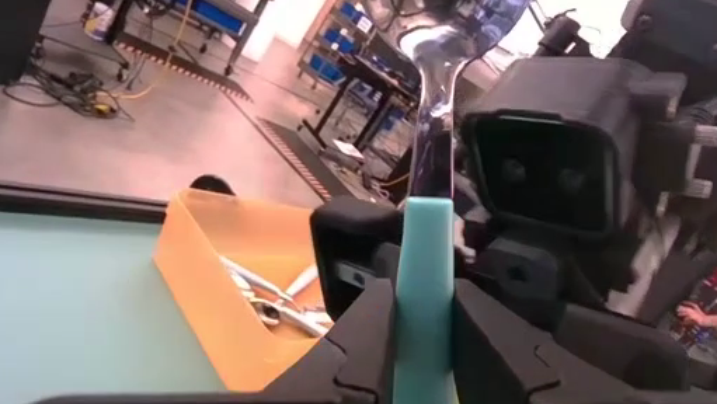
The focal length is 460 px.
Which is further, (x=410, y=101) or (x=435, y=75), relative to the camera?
(x=410, y=101)

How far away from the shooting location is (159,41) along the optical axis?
3.927m

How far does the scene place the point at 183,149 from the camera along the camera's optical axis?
8.891ft

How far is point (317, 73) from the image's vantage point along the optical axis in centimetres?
541.0

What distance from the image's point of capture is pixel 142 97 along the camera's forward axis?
3000mm

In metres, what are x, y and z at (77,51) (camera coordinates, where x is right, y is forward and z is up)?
(-1.680, 2.827, 0.902)

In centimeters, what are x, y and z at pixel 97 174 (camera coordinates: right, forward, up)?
(-112.5, 201.4, 11.6)

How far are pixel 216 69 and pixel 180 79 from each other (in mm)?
753

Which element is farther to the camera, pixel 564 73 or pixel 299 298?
pixel 299 298

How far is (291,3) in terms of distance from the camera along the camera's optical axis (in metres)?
5.179

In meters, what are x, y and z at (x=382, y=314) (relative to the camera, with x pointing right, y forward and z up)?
(0.004, 0.083, -0.021)

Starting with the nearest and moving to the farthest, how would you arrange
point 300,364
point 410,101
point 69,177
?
point 300,364 < point 69,177 < point 410,101

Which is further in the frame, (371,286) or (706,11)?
(706,11)

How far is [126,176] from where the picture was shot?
213.3 cm

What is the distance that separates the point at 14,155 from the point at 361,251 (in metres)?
2.095

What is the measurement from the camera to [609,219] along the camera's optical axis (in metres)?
0.140

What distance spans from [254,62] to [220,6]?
3.563ft

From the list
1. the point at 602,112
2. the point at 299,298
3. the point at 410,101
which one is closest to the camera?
the point at 602,112

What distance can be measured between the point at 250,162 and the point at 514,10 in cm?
314.4

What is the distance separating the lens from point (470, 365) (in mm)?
81

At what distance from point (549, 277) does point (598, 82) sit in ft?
0.208

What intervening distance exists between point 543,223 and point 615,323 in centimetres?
4.5

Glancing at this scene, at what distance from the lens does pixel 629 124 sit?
0.129m
